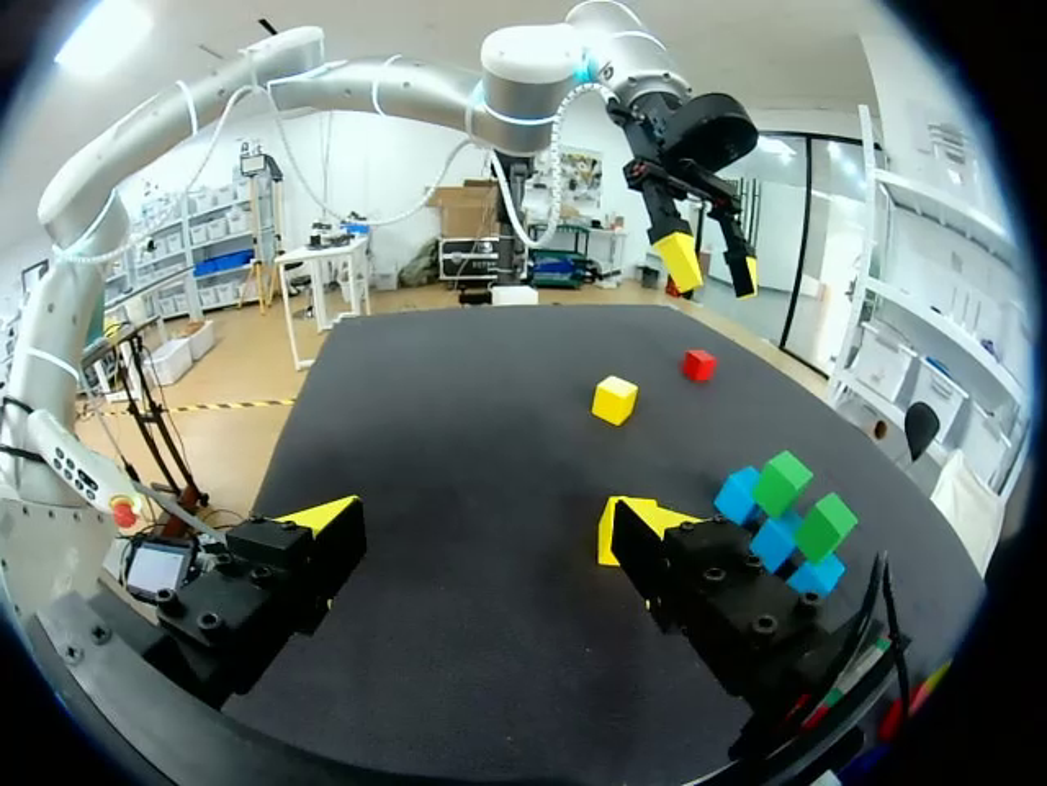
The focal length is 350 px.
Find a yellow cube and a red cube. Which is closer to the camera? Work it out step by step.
Yellow cube: at (615, 393), depth: about 29.7 cm
Red cube: at (699, 364), depth: about 37.6 cm
Compare the depths: 29.7 < 37.6
Answer: yellow cube
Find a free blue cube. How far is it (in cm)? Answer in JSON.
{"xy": [736, 506], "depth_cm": 18.8}
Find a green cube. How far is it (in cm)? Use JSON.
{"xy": [782, 482], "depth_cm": 15.2}
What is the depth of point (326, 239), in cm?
204.4
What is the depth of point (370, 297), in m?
3.50
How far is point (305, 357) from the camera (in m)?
2.18
